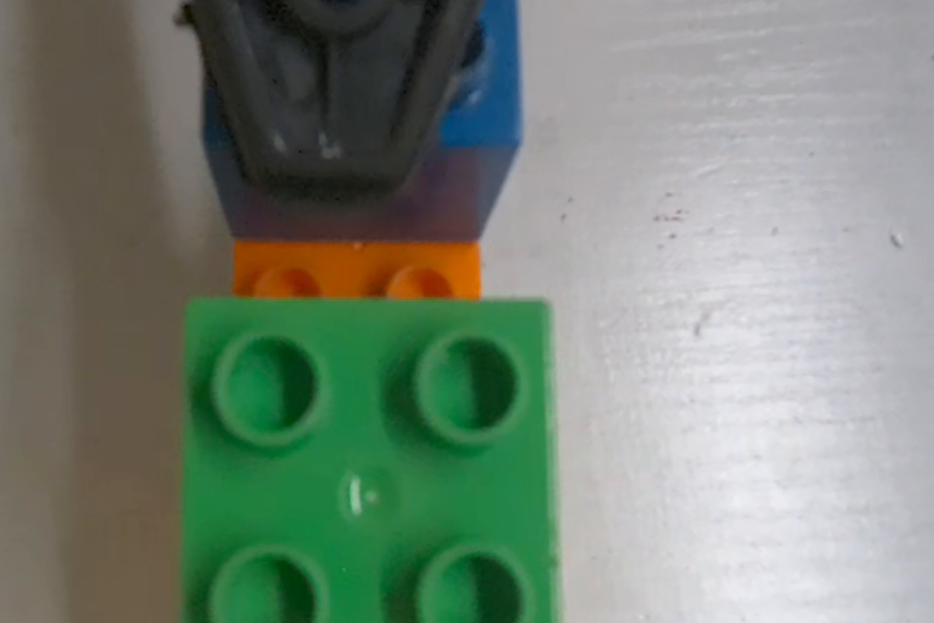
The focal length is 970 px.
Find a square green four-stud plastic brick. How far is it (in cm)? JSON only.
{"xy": [374, 554], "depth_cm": 8.4}
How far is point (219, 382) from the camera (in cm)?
8.4
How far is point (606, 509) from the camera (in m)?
0.18
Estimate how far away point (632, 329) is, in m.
0.18
